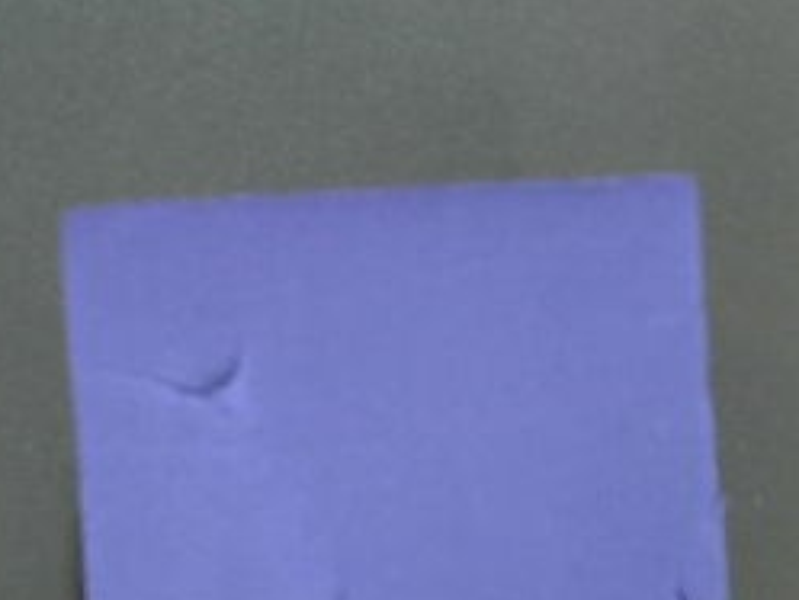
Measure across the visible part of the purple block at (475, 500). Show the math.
Actual size ≈ 5.8 cm
Edges: (86, 530), (716, 483)
Size in the image = √((716 - 86)² + (530 - 483)²) = 632 px
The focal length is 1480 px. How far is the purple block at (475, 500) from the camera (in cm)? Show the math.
Depth = focal length × actual size / size in the image = 1480 × 5.8 / 632 = 13.6 cm
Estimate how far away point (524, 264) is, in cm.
13.6
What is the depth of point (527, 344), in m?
0.14
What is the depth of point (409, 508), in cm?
13.5
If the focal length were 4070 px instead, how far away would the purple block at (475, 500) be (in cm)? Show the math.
Depth = focal length × actual size / size in the image = 4070 × 5.8 / 632 = 37.4 cm
